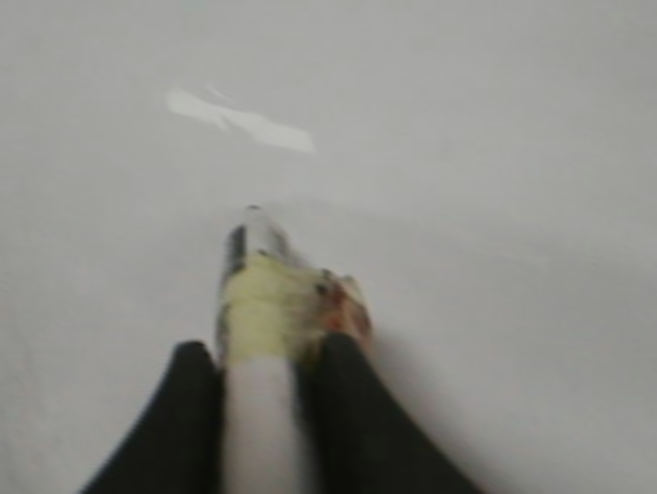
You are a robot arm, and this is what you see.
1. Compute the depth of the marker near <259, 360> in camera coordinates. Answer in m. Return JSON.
{"estimate_m": 0.113}
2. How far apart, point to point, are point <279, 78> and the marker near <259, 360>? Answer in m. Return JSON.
{"estimate_m": 0.117}
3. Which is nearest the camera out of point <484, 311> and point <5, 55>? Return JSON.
{"estimate": "point <484, 311>"}
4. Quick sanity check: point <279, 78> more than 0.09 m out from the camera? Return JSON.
{"estimate": true}
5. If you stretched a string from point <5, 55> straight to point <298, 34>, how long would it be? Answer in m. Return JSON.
{"estimate_m": 0.128}
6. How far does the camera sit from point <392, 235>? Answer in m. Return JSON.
{"estimate_m": 0.195}
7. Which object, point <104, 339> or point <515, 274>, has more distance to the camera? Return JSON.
{"estimate": "point <104, 339>"}
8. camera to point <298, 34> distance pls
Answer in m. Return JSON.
{"estimate_m": 0.208}
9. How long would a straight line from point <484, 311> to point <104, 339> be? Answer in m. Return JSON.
{"estimate_m": 0.126}
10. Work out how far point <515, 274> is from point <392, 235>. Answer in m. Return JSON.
{"estimate_m": 0.032}
